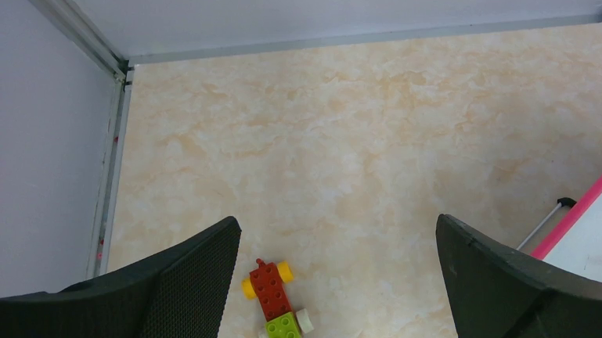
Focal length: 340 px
The lateral shift required before the jaws line up with the toy located at (286,325) is 2.2 in left.
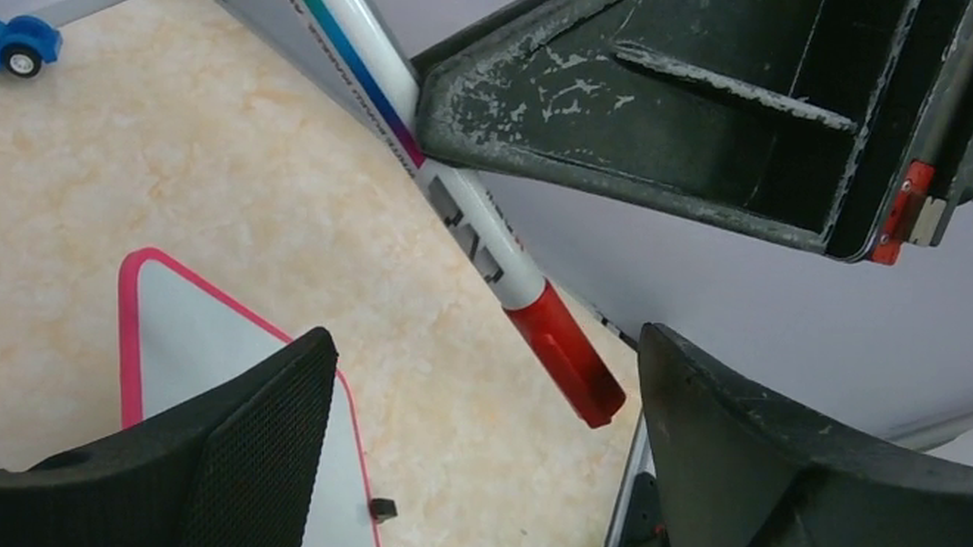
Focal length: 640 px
The lateral shift required before the jaws line up with the marker located at (382,100) is 0.6 in left.
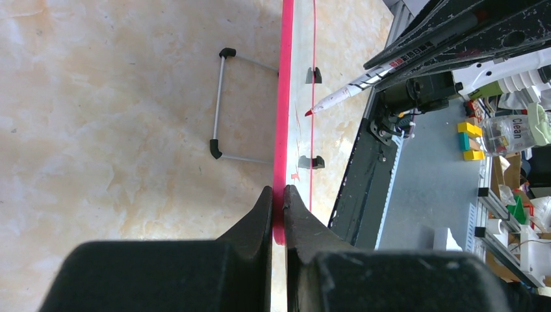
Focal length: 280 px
The lateral shift required before the jaws line up with the marker located at (471,19) is 4.2 in right.
